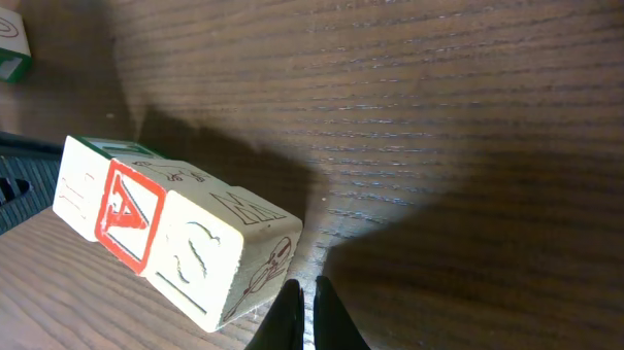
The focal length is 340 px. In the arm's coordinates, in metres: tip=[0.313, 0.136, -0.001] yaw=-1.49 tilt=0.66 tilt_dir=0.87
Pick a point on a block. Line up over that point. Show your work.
Block: pixel (2, 56)
Where the gripper would land: (318, 295)
Offset right in the picture ≈ -0.190 m
Offset up in the picture ≈ 0.108 m
Picture right, in the arm's axes = (cos(yaw), sin(yaw)) = (cos(-1.49), sin(-1.49)) = (0.081, -0.997)
Picture up, in the arm's axes = (-sin(yaw), cos(yaw)) = (0.997, 0.081)
Move = offset right × picture right + offset up × picture up = -0.190 × (0.081, -0.997) + 0.108 × (0.997, 0.081) = (0.092, 0.198) m
Target = tip + move = (0.313, 0.136) + (0.092, 0.198) = (0.405, 0.334) m
Length of the move = √(0.092² + 0.198²) = 0.218 m
Lined up to begin with (within 0.02 m)? 0.218 ≥ 0.02, so no
